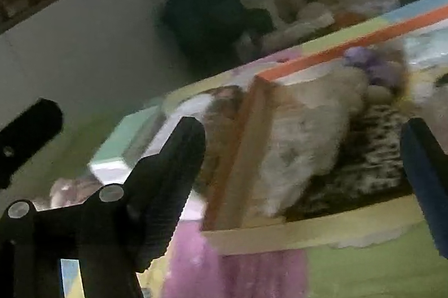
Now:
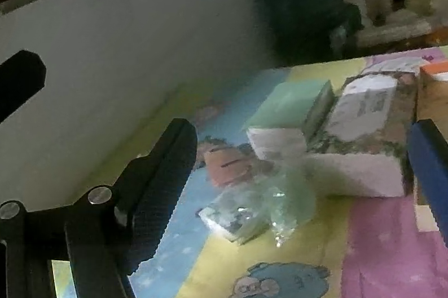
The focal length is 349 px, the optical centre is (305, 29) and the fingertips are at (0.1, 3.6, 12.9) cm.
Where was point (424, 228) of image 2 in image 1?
[228, 252]
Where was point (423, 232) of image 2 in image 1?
[227, 256]
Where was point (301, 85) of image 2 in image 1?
[139, 116]
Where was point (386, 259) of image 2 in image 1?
[194, 284]
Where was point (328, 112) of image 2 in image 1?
[150, 140]
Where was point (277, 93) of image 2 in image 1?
[120, 126]
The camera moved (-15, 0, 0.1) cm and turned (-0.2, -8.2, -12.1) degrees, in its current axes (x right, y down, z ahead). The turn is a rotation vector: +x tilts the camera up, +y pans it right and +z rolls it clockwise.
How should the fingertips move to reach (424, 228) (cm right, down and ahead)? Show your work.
Match in image 1: (228, 252)
Lens distortion: too large to triangulate
Depth by eye ≈ 22.2 cm
Right of the camera ≈ 9.1 cm
Down from the camera ≈ 15.2 cm
From the fingertips = (right, down, depth) − fingertips = (9.1, 15.2, 22.2) − (0.1, 3.6, 12.9) = (9.0, 11.6, 9.3) cm
Between the fingers? no
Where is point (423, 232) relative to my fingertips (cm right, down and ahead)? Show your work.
Match in image 1: (227, 256)
Lens distortion: too large to triangulate
Depth by eye ≈ 22.2 cm
Right of the camera ≈ 9.0 cm
Down from the camera ≈ 15.5 cm
From the fingertips = (right, down, depth) − fingertips = (9.0, 15.5, 22.2) − (0.1, 3.6, 12.9) = (8.9, 11.9, 9.3) cm
Between the fingers? no
